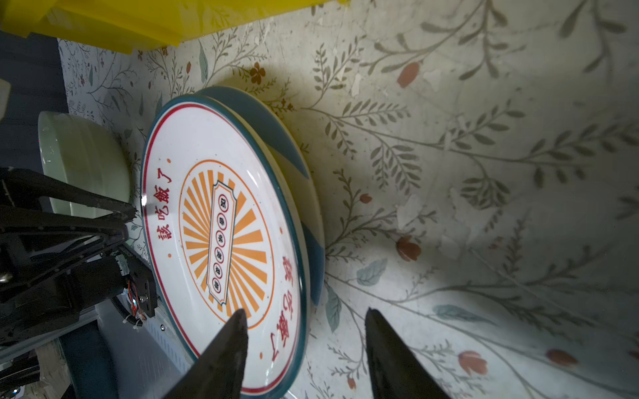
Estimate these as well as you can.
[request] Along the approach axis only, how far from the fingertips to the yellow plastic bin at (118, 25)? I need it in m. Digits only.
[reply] 0.122
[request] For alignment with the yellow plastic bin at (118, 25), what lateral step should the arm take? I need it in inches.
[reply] 4.9 to the left
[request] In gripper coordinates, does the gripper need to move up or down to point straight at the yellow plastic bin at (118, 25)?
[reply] up
